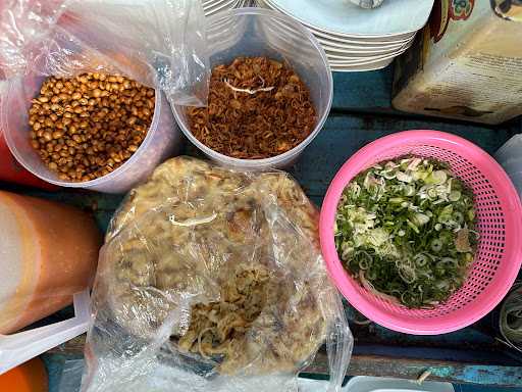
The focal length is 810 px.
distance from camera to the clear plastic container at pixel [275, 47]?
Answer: 97.4 centimetres
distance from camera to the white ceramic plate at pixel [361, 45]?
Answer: 90.5 centimetres
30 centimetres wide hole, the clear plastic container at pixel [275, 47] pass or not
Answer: yep
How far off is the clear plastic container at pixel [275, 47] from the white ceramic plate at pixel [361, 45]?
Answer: 11.7 centimetres
